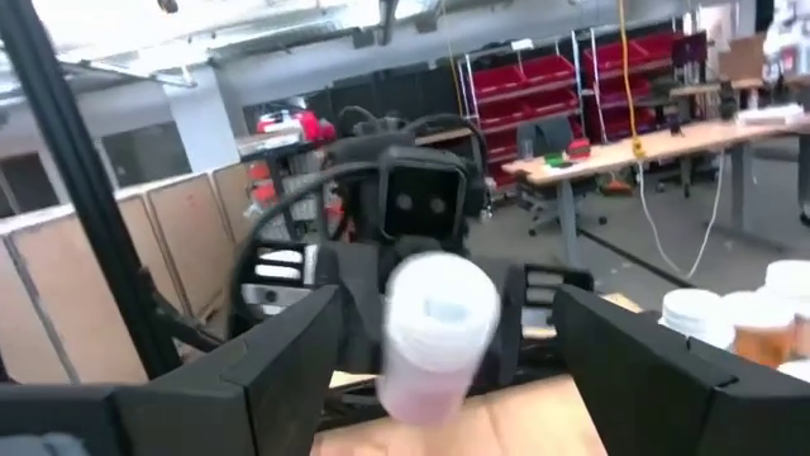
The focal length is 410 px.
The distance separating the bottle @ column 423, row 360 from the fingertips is three centimetres.
